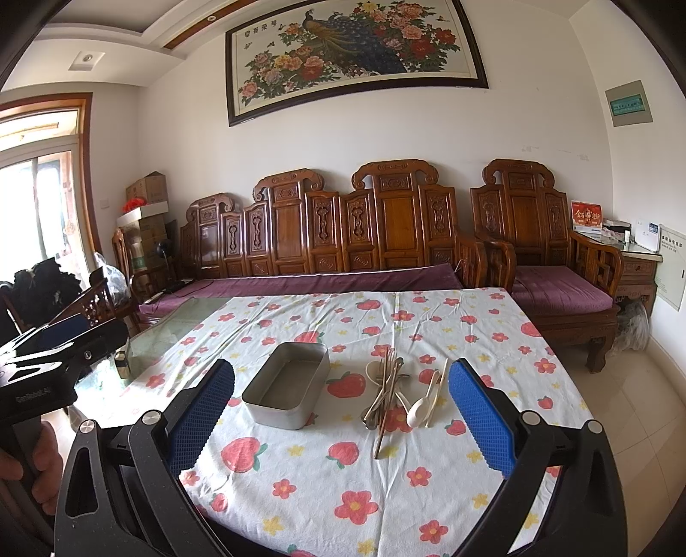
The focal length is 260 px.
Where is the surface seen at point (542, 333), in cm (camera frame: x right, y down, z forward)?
(81.4, 18.0, 83.6)

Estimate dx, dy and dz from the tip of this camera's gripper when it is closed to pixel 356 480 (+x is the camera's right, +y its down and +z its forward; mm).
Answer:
(19, 237, 175)

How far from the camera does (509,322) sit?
0.623m

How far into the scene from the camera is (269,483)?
30.6cm

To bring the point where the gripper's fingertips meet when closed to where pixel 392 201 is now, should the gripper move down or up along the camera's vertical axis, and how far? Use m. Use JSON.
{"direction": "up", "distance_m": 0.550}

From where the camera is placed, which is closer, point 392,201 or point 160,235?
point 392,201

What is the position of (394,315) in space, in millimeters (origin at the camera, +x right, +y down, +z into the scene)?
(155, 78, 762)

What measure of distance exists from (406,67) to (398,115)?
0.358 metres

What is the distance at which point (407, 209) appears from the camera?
57.36 inches

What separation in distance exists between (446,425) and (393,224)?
127.8cm

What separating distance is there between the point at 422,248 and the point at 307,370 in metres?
1.128

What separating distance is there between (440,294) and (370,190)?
897mm

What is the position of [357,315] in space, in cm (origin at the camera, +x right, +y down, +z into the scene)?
(4.7, 7.8, 79.7)

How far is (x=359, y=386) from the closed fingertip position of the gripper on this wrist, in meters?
0.410

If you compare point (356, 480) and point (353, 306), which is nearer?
point (356, 480)

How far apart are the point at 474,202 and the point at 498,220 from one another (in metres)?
0.176

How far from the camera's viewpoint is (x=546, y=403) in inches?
13.52

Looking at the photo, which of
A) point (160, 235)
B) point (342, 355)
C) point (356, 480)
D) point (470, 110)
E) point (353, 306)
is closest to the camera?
point (356, 480)

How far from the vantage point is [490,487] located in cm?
24.2

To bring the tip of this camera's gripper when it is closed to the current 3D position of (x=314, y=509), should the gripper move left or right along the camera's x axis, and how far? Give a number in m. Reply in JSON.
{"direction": "left", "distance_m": 0.038}

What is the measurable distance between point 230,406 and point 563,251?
5.952 ft

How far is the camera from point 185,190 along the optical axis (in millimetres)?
1845

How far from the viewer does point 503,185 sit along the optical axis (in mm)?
1268

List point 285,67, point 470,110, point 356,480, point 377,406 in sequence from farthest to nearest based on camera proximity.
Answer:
point 285,67, point 470,110, point 377,406, point 356,480

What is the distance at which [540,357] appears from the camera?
1.513ft

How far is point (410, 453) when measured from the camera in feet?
1.110
